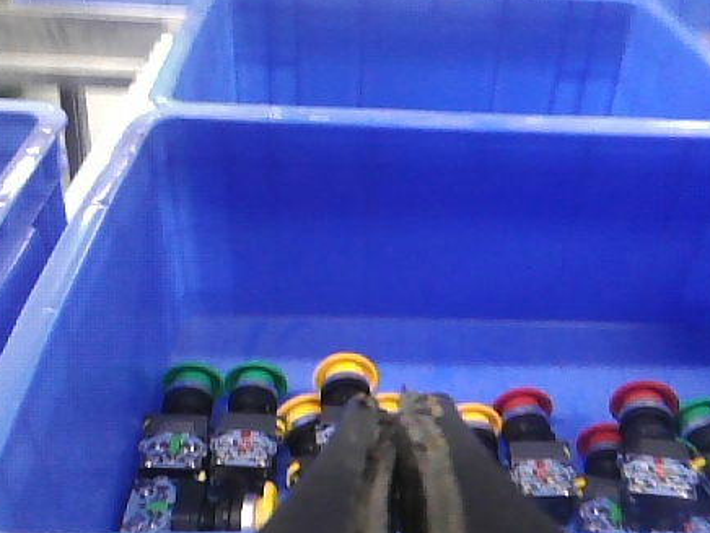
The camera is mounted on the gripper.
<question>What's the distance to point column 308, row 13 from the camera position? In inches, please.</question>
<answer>29.9in.</answer>
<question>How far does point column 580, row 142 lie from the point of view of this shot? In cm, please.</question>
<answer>50.2cm.</answer>
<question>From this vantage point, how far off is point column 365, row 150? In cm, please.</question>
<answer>50.3cm.</answer>
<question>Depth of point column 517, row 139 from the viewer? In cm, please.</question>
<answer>50.0cm.</answer>
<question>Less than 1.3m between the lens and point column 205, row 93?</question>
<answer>Yes.</answer>
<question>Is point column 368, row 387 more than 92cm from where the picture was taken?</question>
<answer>No.</answer>
